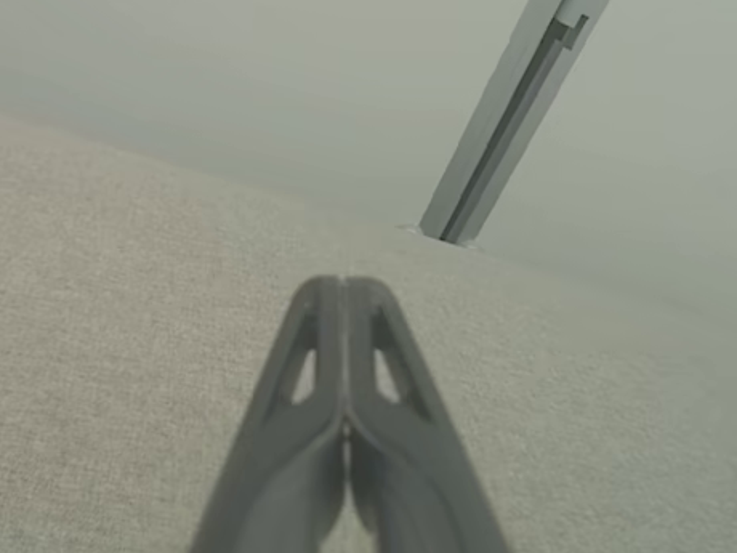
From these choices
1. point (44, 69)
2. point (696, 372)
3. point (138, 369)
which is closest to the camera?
point (138, 369)

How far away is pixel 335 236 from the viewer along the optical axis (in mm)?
449

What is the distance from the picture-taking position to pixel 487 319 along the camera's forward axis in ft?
1.39

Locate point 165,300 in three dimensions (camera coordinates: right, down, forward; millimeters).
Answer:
(-83, 10, 331)

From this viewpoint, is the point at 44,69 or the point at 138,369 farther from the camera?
the point at 44,69

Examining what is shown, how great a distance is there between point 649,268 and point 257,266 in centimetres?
58.0

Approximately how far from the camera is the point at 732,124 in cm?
75.9

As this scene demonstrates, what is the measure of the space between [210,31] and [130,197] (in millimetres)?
317

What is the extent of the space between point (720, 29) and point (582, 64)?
0.13 meters

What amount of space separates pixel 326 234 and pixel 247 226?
0.161 feet

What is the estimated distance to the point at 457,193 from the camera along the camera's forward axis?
2.550ft

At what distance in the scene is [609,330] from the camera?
475mm

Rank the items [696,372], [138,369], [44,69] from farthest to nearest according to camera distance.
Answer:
[44,69], [696,372], [138,369]

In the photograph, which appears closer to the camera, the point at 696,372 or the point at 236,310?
the point at 236,310

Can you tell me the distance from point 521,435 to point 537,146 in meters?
0.47

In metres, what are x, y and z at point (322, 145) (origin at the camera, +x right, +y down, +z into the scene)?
(-0.042, -0.122, 0.733)

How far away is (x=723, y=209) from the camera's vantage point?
810mm

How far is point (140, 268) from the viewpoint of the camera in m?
0.34

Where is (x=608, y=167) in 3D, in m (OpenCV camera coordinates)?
(0.235, -0.107, 0.779)

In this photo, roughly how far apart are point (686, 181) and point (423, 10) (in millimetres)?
324

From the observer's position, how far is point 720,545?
0.33m

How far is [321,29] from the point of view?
2.200 ft
